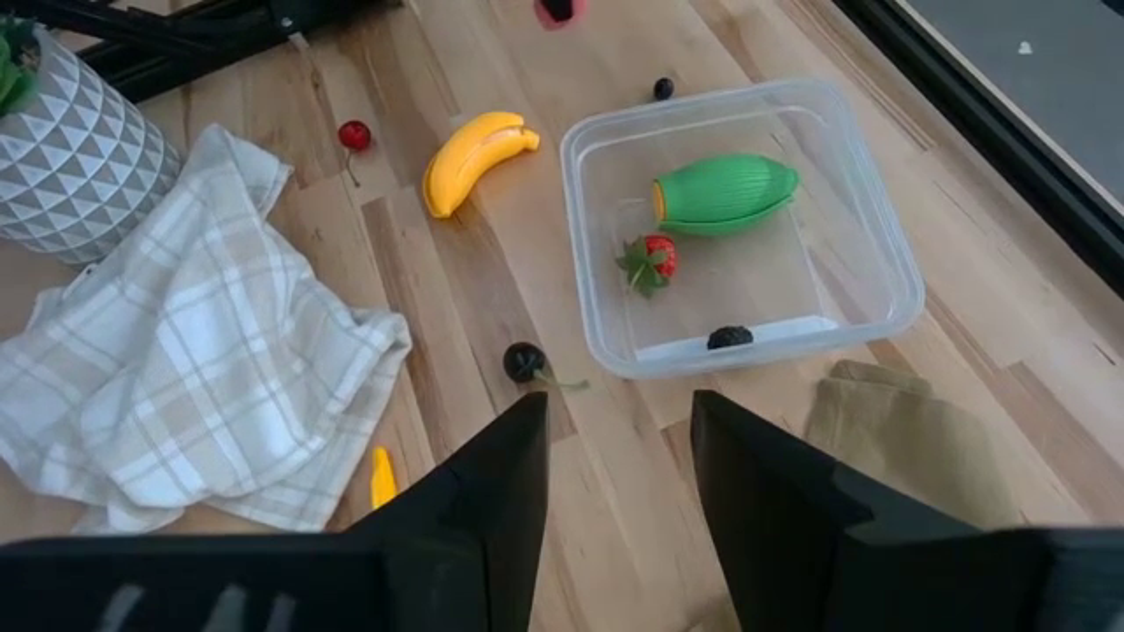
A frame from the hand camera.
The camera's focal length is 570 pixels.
To pick up the strawberry at 650,260, how wide is it across? A rough figure will do.
About 32mm.
Please tell me the depth of the strawberry at 650,260 as seen from the camera. A rough figure will do.
About 343mm.
